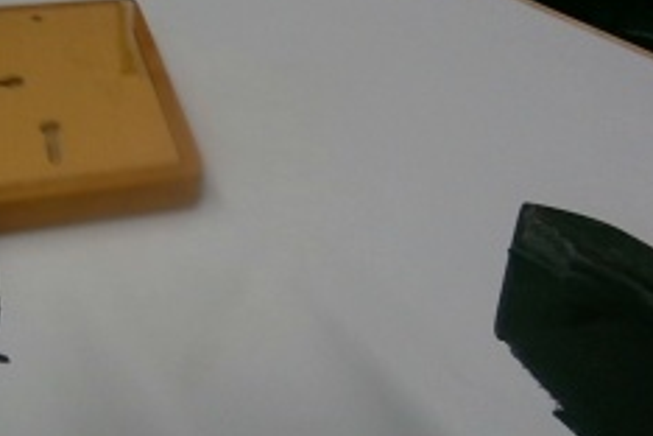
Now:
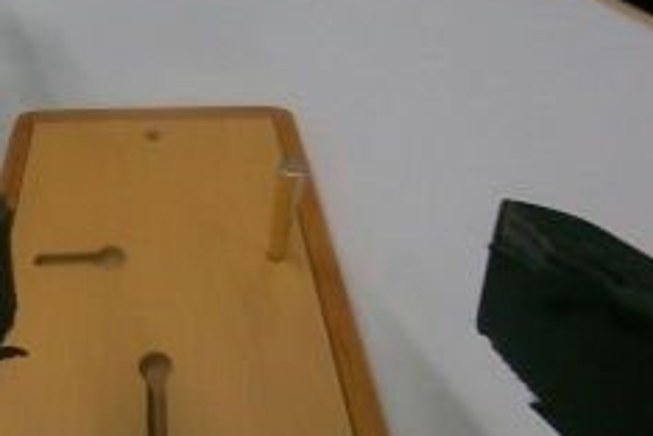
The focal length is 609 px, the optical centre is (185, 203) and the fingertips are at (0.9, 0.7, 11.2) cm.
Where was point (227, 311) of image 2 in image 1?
[95, 101]
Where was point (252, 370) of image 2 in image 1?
[112, 125]
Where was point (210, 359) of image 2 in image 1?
[86, 123]
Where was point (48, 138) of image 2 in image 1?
out of view
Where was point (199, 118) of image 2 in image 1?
[68, 6]
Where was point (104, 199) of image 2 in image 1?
[5, 53]
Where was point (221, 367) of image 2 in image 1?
[93, 125]
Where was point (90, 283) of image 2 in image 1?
[2, 96]
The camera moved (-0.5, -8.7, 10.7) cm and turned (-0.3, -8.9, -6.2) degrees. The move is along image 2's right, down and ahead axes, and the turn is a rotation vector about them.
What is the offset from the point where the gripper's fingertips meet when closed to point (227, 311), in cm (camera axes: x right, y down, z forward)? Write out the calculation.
In image 1: (95, 101)
Lens distortion: small
Without the rotation = (95, 101) rotated by (0.3, 8.9, 6.2) degrees = (202, 95)
Shift in y = 95 - 311 = -216 px
Pixels from centre = 95 - 203 = -108 px
Depth = (focal length × move down - pixels from centre × move ahead) / shift = (609 × (-8.7) - (-108) × 10.7) / (-216) = (-5298.3 - (-1155.6)) / (-216) = -4142.7 / (-216) = 19.2 cm
Right of the camera = (x - centre x) × depth / focal length = (227 - 185) × 19.2 / 609 = 1.3 cm
Down from the camera = (y - centre y) × depth / focal length = (311 - 203) × 19.2 / 609 = 3.4 cm
From the fingertips = (right, down, depth) - fingertips = (1.3, 3.4, 19.2) - (0.9, 0.7, 11.2) = (0.4, 2.7, 8.0) cm
Is that point where the fingertips would close? no
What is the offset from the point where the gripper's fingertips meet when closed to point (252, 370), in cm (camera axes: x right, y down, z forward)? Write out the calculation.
In image 1: (112, 125)
Lens distortion: small
Without the rotation = (112, 125) rotated by (0.3, 8.9, 6.2) degrees = (216, 120)
Shift in y = 120 - 370 = -250 px
Pixels from centre = 120 - 203 = -83 px
Depth = (focal length × move down - pixels from centre × move ahead) / shift = (609 × (-8.7) - (-83) × 10.7) / (-250) = (-5298.3 - (-888.1)) / (-250) = -4410.2 / (-250) = 17.6 cm
Right of the camera = (x - centre x) × depth / focal length = (252 - 185) × 17.6 / 609 = 1.9 cm
Down from the camera = (y - centre y) × depth / focal length = (370 - 203) × 17.6 / 609 = 4.8 cm
From the fingertips = (right, down, depth) - fingertips = (1.9, 4.8, 17.6) - (0.9, 0.7, 11.2) = (1.0, 4.1, 6.4) cm
Is that point where the fingertips would close? no
